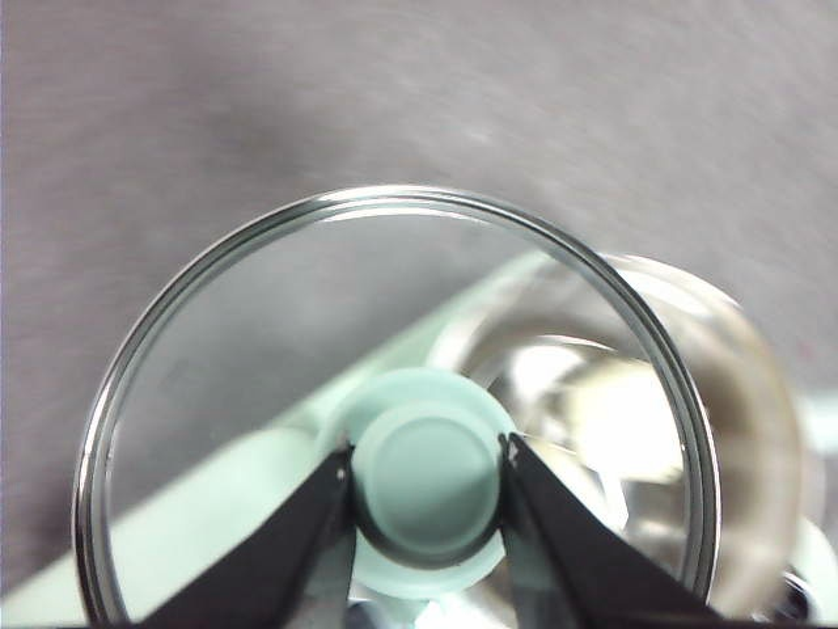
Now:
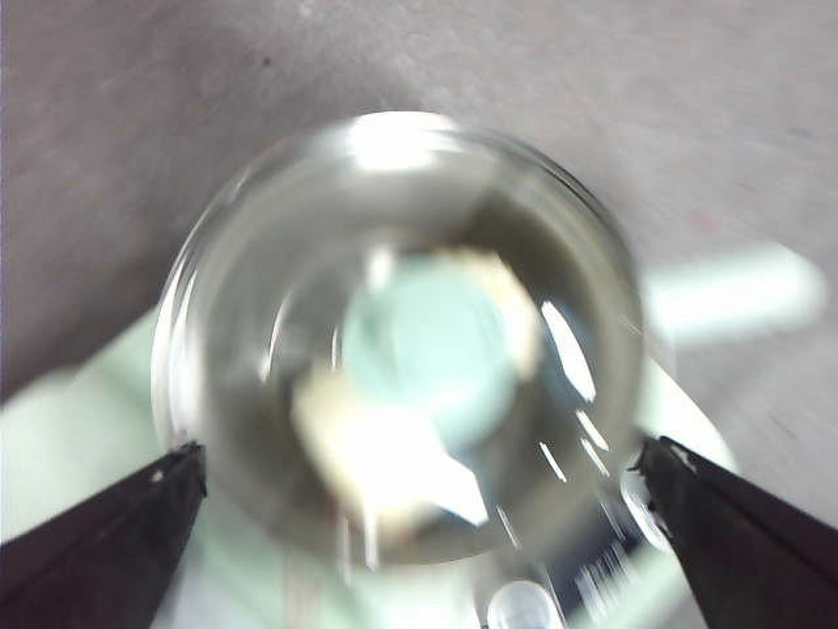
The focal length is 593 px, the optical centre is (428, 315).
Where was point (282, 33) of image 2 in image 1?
[458, 152]
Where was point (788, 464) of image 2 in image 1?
out of view
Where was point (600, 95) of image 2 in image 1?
[719, 230]
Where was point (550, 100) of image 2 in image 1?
[677, 230]
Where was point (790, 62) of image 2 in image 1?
out of view
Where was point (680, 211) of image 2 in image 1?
[787, 338]
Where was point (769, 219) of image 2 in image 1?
out of view
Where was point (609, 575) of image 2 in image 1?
out of view
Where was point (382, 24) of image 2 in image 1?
[540, 153]
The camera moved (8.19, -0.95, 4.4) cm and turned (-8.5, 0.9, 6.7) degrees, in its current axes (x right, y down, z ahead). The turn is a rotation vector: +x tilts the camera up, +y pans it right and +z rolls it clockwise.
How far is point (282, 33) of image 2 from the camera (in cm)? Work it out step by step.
Match in image 1: (458, 152)
Lens distortion: small
Corrected for the turn = (458, 152) rotated by (8.5, -0.9, -6.7) degrees = (424, 51)
Disparity in x = 424 - 282 = 142 px
Pixels from centre = 424 - 428 = -4 px
Depth = (focal length * move right - pixels from centre * move ahead) / disparity = (593 * 8.19 - (-4) * 4.4) / 142 = (4856.67 - (-17.6)) / 142 = 4874.27 / 142 = 34.3 cm
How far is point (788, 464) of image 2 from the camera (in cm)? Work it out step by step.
Match in image 1: out of view, so can't triangulate
Depth ≈ 35.7 cm
